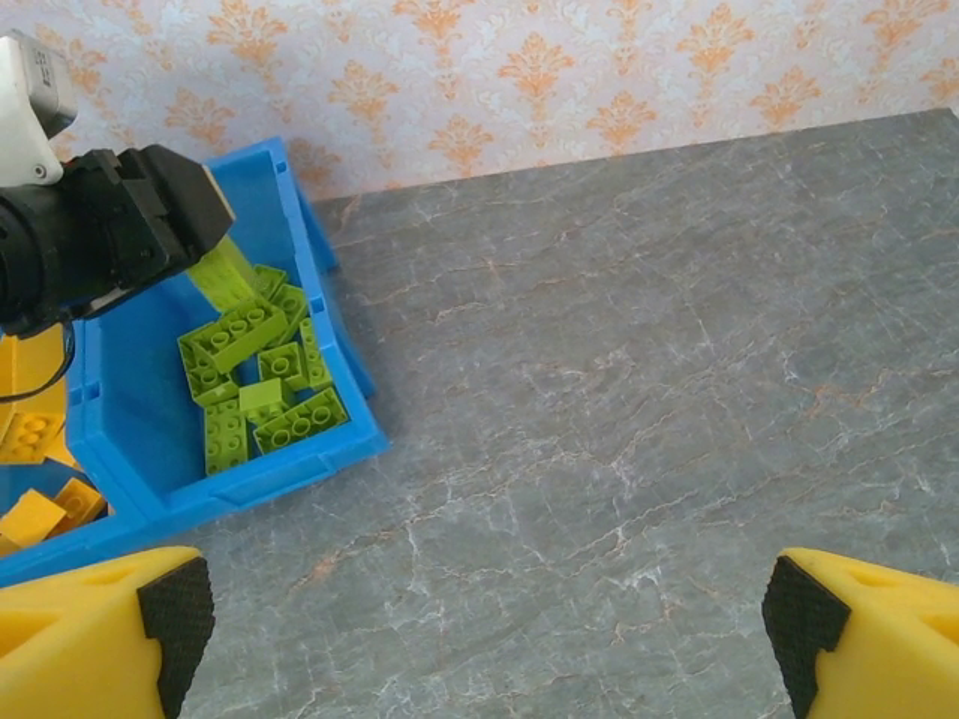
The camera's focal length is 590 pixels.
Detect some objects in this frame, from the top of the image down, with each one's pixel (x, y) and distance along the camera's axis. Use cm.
orange toy brick: [29, 427]; 41.9 cm
blue plastic bin: [135, 429]; 36.5 cm
orange toy brick: [57, 451]; 41.7 cm
orange toy brick: [80, 504]; 41.9 cm
orange toy brick: [35, 516]; 39.6 cm

